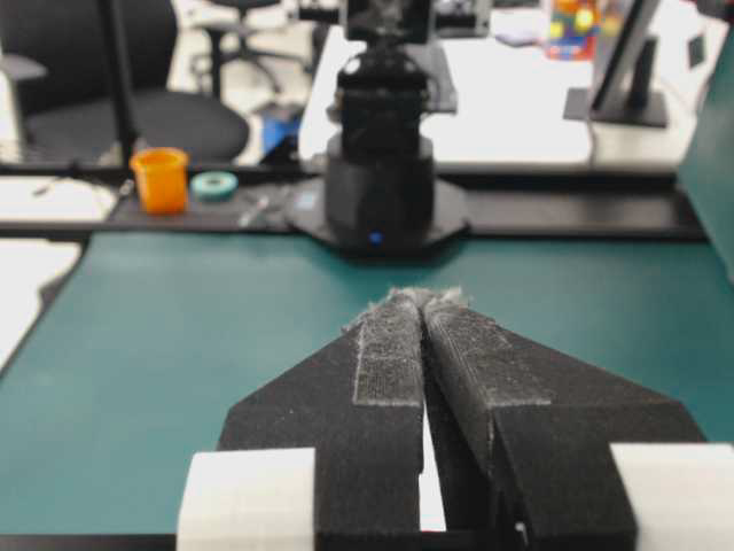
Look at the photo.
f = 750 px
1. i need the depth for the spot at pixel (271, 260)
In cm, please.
Approximately 77.9 centimetres.
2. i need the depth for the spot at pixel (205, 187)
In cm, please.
Approximately 89.7 centimetres.
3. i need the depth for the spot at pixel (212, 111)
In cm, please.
Approximately 187.2 centimetres.
